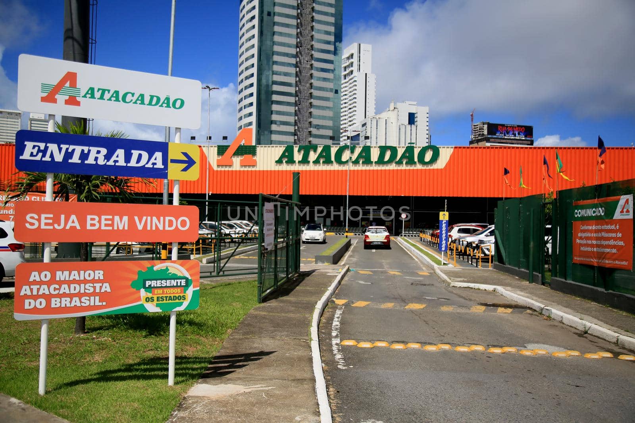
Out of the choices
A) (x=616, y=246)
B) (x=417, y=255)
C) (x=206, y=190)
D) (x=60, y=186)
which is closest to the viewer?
(x=60, y=186)

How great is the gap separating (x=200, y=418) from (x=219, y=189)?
5359 cm

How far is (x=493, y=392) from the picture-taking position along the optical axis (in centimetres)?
571

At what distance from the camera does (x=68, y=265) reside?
202 inches

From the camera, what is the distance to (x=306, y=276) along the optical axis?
1638 centimetres

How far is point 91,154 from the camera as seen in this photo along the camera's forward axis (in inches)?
215

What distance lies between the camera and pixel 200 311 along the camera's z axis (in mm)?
9156

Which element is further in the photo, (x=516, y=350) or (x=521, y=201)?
(x=521, y=201)

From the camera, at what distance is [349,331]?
904 centimetres

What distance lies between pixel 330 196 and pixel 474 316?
49762 mm

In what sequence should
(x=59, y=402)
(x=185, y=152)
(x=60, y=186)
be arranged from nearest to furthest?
(x=59, y=402) < (x=185, y=152) < (x=60, y=186)

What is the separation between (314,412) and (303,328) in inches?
147

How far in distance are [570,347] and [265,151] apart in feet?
167

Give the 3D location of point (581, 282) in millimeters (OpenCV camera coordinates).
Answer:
(6858, 1855, 12492)

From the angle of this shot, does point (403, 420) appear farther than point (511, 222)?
No

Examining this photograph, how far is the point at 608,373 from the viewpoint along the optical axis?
6.57 metres

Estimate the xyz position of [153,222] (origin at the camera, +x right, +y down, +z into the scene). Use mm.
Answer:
(-1889, 133, 5539)

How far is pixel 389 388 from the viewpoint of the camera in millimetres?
5812

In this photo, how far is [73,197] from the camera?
7.90 metres

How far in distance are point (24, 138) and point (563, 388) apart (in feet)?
22.5

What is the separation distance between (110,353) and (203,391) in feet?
6.75

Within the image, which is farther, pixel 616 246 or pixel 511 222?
pixel 511 222

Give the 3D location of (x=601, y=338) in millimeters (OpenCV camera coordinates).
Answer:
(5162, 2313, 8734)
